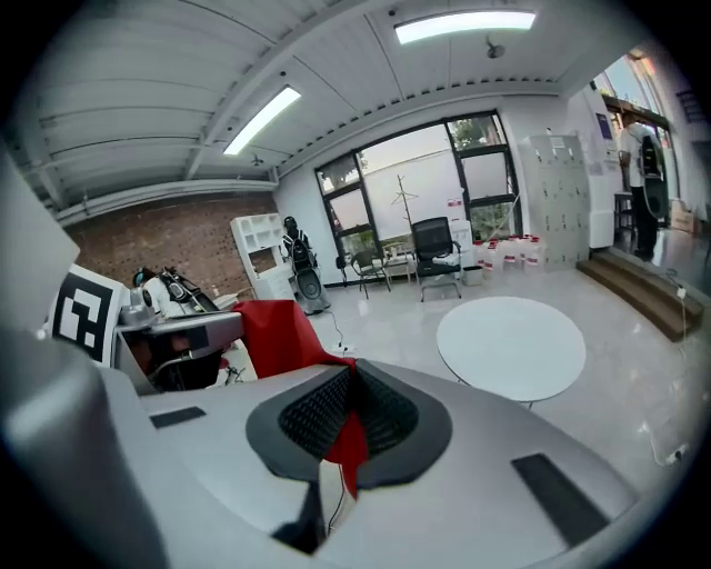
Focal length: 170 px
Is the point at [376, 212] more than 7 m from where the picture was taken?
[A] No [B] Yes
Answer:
A
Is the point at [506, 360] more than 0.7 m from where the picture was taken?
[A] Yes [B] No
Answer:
B
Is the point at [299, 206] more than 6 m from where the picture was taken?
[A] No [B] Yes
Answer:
A
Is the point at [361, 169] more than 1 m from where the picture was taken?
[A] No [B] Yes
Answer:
B
